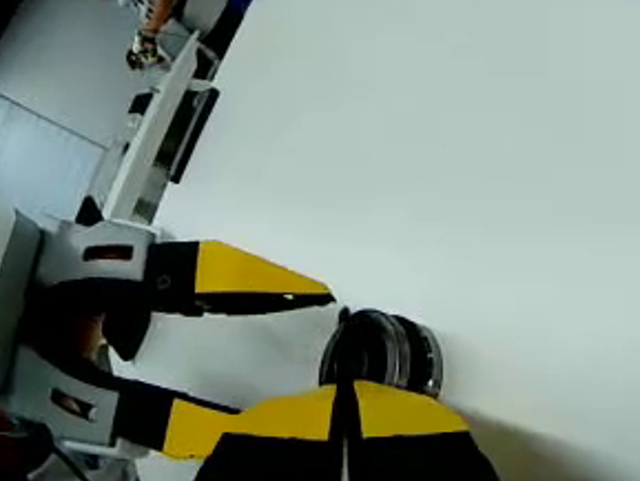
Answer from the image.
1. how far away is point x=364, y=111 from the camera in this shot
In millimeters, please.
About 246mm
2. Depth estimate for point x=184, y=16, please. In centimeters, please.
About 211.5cm
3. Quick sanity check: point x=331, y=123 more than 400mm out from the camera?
No
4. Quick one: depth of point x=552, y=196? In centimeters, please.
About 12.5cm
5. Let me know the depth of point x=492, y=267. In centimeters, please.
About 13.8cm
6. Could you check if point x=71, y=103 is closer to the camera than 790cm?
Yes
